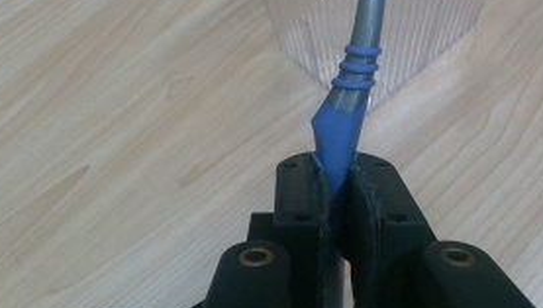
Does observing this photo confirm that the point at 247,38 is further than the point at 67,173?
Yes

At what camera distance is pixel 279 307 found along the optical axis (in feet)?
0.198

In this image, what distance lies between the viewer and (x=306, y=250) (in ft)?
0.257

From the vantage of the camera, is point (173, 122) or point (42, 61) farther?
point (42, 61)

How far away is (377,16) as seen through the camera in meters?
0.093

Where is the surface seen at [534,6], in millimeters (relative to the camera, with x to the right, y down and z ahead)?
(161, -90, 256)

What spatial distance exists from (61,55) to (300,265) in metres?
0.294

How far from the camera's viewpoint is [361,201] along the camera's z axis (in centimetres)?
8.8

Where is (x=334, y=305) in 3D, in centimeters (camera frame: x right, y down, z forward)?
(1.5, 3.5, 9.6)

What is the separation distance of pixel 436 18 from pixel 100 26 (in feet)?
0.763

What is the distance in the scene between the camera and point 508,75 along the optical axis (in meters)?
0.238

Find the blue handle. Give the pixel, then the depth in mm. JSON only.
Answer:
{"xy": [338, 134], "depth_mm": 97}

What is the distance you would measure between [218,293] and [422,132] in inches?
7.66

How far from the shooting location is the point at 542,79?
233 mm

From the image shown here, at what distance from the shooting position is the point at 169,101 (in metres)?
0.275

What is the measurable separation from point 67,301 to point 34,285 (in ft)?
0.078

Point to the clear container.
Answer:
(434,20)

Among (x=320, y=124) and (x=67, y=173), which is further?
(x=67, y=173)

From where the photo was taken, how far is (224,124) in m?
0.259
